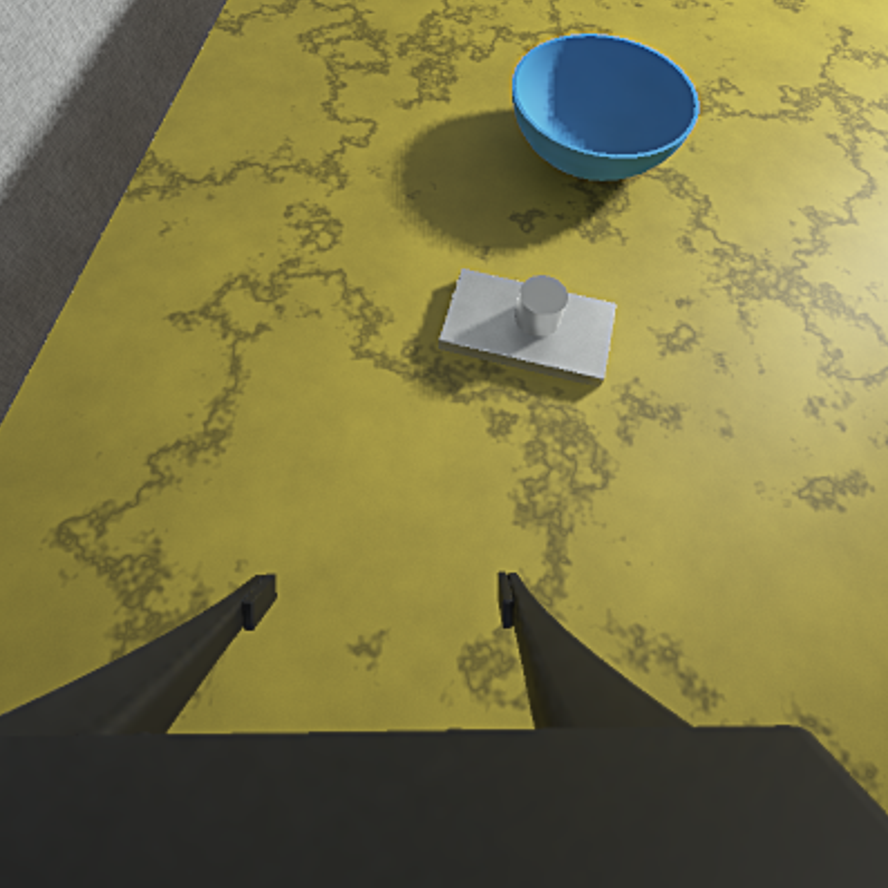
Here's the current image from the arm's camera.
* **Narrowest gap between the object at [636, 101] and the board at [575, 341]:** 96 mm
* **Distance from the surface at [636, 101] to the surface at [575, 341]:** 243 mm
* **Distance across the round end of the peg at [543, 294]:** 30 mm
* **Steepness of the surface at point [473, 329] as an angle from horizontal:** 0 deg
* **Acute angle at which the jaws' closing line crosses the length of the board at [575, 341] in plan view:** 14 deg
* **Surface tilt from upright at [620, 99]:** 49 deg
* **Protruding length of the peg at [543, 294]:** 24 mm
